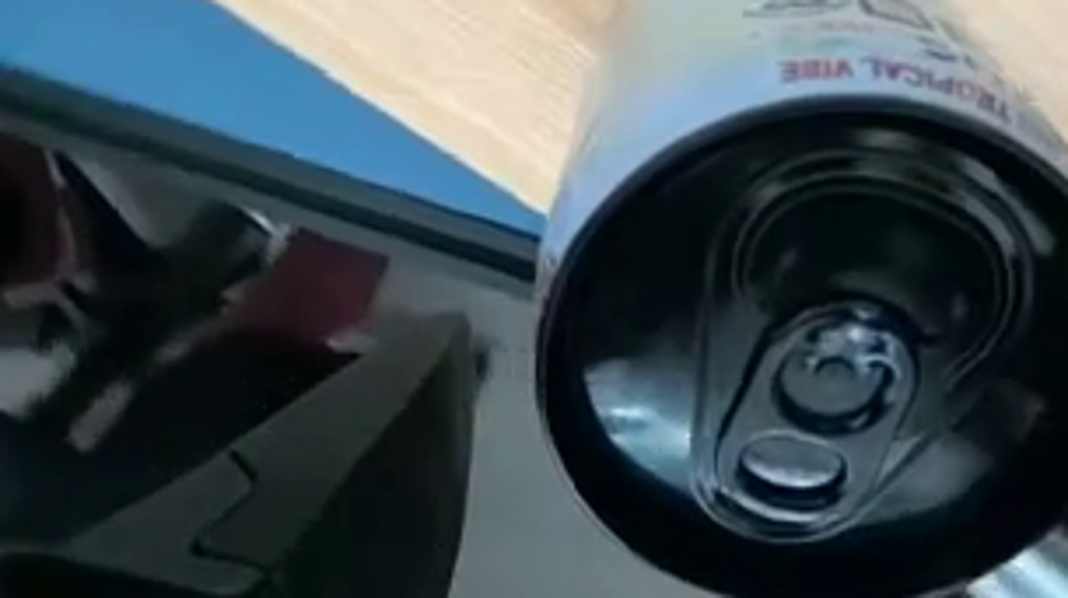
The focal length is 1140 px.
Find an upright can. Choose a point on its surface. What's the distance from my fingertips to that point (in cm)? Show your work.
Where the fingertips would meet: at (812, 364), depth ≈ 10.9 cm
Upright can: at (831, 141), depth ≈ 9.6 cm
Forward = object depth - fingertip depth = 9.6 - 10.9 = -1.3 cm
Right of the fingertips ≈ 0.0 cm
Down from the fingertips ≈ -2.1 cm
Distance = √(forward² + right² + down²) = √((-1.3)² + 0.0² + (-2.1)²) = 2.5 cm
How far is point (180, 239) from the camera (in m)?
1.044
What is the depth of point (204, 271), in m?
1.052
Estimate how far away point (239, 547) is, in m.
0.062
